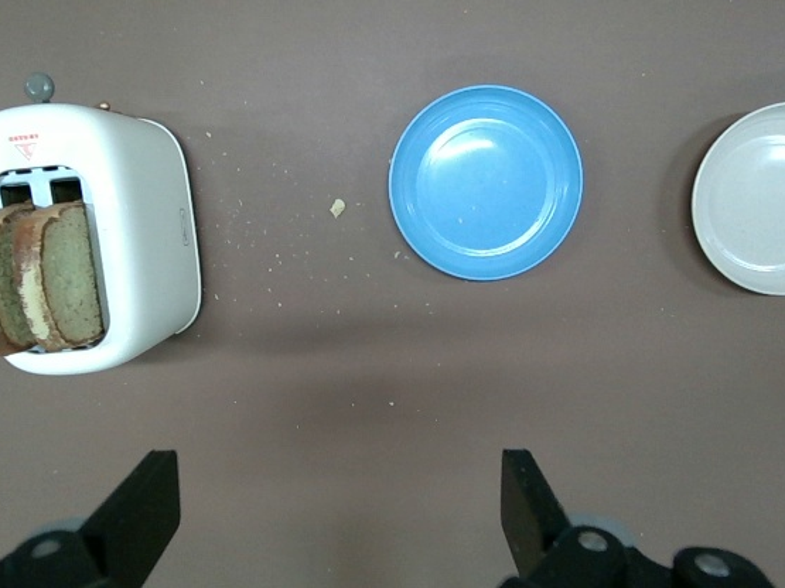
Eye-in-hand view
How far am I from the toaster, measured at the fingertips? Use cm. Format: JSON Answer: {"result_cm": 39.2}
Which way and how far, horizontally and vertically, to line the fingers up with the bread slice seen at (53, 249)? Use cm. Format: JSON Count left and up as positive. Answer: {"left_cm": 22.0, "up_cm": 4.6}
Tell me how much farther the gripper must advance to line up with the bread slice seen at (53, 249). Use cm. Format: JSON Answer: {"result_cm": 22.7}
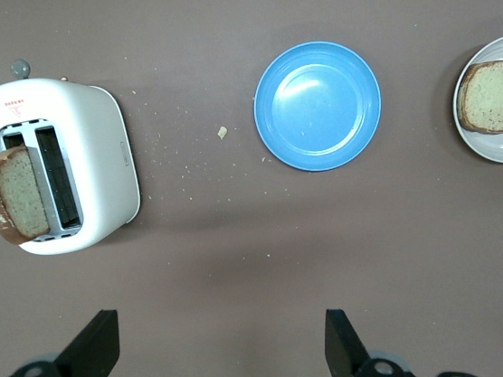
How far am I from the toaster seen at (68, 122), measured at the fingertips? Use cm. Format: JSON Answer: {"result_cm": 35.7}
Which way and how far, horizontally and vertically, to line the fingers up with the bread slice seen at (8, 185)? Use cm. Format: JSON Positive means left and up. Answer: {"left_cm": 25.0, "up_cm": 4.2}
Tell me how much farther the gripper must advance to line up with the bread slice seen at (8, 185). Use cm. Format: JSON Answer: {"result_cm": 22.2}
